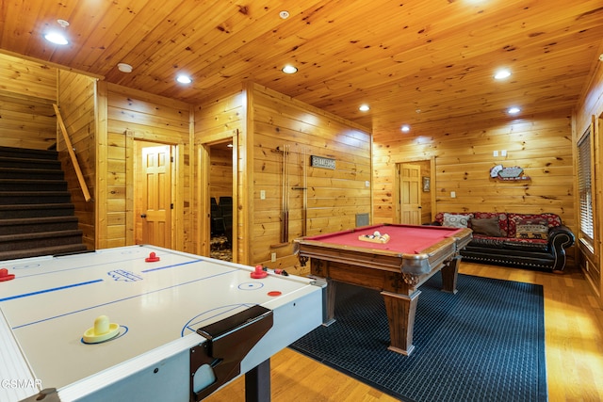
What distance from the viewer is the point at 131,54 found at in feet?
9.45

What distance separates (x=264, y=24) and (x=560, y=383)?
3.26 m

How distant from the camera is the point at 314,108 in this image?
452 centimetres

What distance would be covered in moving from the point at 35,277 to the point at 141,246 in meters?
0.90

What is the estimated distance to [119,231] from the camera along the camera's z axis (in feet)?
11.8

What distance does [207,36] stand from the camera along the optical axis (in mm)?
2553

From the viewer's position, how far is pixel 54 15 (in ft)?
7.52

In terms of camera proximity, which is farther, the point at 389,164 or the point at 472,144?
the point at 389,164

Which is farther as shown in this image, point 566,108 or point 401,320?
point 566,108

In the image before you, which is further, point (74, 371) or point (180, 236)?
point (180, 236)

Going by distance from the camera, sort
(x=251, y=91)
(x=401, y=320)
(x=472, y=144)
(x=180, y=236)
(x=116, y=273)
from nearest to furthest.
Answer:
(x=116, y=273) < (x=401, y=320) < (x=251, y=91) < (x=180, y=236) < (x=472, y=144)

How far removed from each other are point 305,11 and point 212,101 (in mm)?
2209

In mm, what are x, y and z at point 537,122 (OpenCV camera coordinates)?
(4160, -1378, 5102)

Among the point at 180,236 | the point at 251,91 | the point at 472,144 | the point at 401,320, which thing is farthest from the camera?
the point at 472,144

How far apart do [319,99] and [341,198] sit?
1.71m

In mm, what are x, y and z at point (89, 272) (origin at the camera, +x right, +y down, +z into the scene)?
(-1084, 365, 1477)

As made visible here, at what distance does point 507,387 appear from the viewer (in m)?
1.73

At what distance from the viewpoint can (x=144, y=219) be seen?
15.6 ft

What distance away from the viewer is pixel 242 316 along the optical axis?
836 millimetres

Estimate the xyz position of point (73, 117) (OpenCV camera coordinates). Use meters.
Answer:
(-3.54, -1.30, 4.48)

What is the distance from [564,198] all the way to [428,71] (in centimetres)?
366

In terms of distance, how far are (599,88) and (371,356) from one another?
144 inches

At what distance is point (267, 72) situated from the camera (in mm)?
3271
